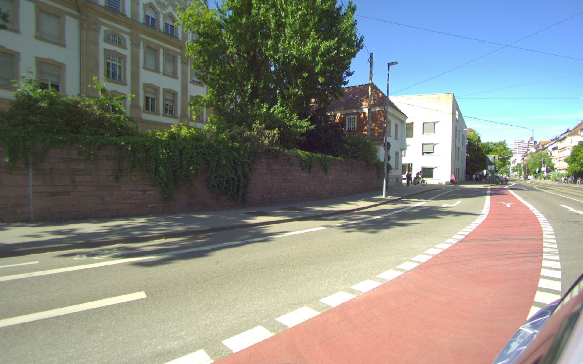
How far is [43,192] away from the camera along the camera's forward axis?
8.63 meters

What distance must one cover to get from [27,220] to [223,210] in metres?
5.77

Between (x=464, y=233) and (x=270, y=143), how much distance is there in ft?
26.9

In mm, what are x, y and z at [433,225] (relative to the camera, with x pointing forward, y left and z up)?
(9408, -4565, -1420)

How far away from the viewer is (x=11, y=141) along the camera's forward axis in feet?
26.8

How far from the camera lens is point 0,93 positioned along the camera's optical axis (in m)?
22.5

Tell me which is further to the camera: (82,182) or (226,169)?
(226,169)

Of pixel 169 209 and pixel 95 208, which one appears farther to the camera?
pixel 169 209

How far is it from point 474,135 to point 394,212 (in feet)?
245

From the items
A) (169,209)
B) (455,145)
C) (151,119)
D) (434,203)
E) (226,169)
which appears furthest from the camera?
(455,145)

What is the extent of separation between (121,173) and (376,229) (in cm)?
806

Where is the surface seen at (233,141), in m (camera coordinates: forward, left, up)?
(12.36, 2.23, 1.47)

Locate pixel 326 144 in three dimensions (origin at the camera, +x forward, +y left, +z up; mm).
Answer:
(22158, -2851, 2379)

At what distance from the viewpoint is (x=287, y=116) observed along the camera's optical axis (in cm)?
1808

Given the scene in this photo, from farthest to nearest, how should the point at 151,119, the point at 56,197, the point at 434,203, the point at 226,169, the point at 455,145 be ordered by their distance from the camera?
the point at 455,145
the point at 151,119
the point at 434,203
the point at 226,169
the point at 56,197

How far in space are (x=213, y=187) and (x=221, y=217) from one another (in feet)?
5.63

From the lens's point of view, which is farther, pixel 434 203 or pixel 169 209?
pixel 434 203

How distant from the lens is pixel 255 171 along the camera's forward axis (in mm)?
13036

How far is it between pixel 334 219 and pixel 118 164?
7.39 meters

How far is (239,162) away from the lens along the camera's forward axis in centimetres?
1196

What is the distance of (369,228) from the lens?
896 cm

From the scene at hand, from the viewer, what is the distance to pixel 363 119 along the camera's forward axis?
3056cm

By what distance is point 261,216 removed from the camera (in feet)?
34.9
